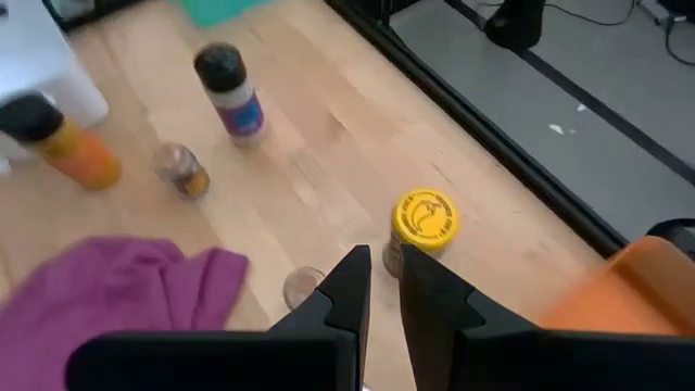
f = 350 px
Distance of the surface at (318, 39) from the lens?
approx. 0.490 m
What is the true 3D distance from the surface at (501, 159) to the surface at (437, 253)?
approx. 0.192 m
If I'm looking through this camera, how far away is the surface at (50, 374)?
approx. 0.287 m
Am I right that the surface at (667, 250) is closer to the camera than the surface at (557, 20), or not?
yes
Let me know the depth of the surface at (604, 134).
approx. 1.429 m
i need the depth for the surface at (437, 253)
approx. 0.259 m
